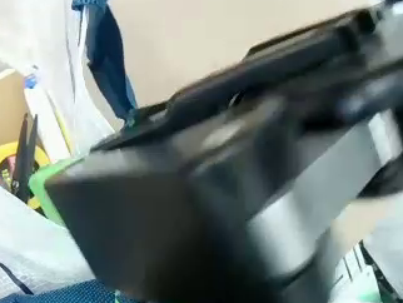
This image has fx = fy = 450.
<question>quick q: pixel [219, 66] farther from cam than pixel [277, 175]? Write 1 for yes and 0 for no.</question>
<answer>1</answer>
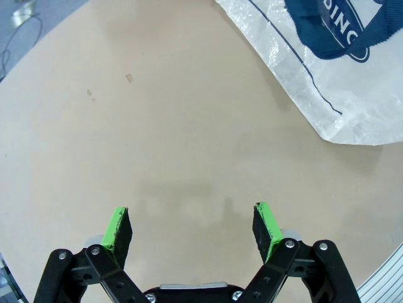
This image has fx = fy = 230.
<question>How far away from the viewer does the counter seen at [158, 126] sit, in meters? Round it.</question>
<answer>Approx. 0.26 m</answer>
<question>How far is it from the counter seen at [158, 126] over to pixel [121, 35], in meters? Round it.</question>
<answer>Approx. 0.15 m</answer>
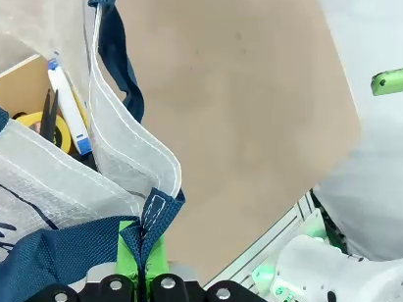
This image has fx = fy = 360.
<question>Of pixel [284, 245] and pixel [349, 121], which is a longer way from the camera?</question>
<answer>Pixel [284, 245]</answer>
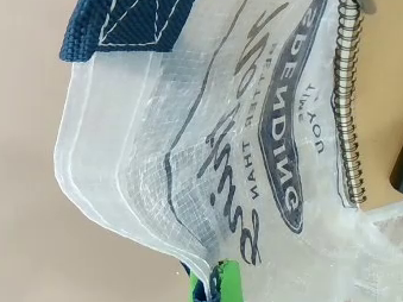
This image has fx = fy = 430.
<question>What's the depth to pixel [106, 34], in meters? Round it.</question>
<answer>Approx. 0.10 m</answer>
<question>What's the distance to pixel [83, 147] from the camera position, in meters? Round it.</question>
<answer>Approx. 0.11 m</answer>
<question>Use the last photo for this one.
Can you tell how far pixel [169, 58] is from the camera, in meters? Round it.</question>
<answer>Approx. 0.12 m</answer>
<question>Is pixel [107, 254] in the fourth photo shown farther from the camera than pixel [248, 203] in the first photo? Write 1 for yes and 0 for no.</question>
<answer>1</answer>
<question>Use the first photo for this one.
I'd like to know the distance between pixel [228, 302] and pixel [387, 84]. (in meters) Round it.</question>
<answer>Approx. 0.04 m</answer>
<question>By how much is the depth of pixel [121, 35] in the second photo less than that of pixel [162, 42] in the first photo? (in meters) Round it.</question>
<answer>0.18 m</answer>
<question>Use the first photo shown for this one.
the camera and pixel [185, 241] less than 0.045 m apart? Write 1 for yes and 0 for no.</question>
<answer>0</answer>
